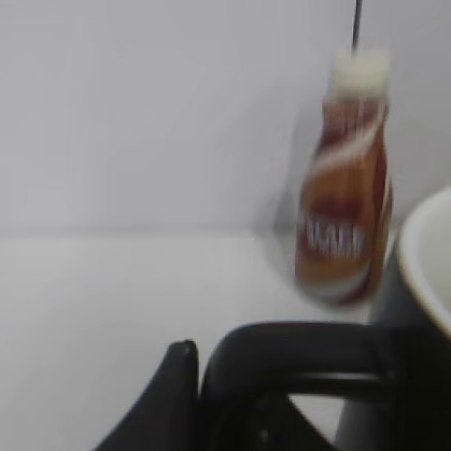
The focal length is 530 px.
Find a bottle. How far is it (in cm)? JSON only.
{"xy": [346, 196], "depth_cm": 30.9}
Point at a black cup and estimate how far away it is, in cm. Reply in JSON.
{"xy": [439, 436], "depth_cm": 8.1}
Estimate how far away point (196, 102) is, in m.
0.39
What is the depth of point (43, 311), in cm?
35.4
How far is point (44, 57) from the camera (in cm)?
37.6
